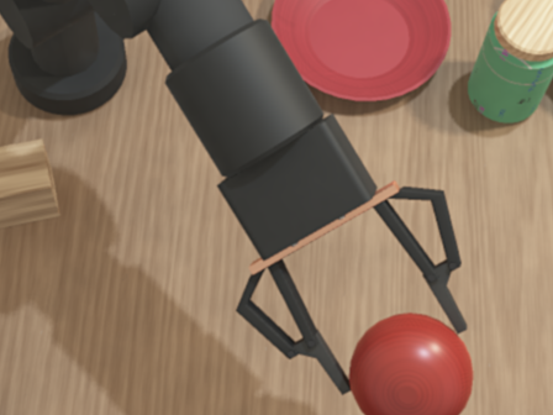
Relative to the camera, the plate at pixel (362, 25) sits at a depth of 105.1 cm.
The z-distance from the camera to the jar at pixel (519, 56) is 92.1 cm.
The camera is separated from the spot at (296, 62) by 101.3 cm.
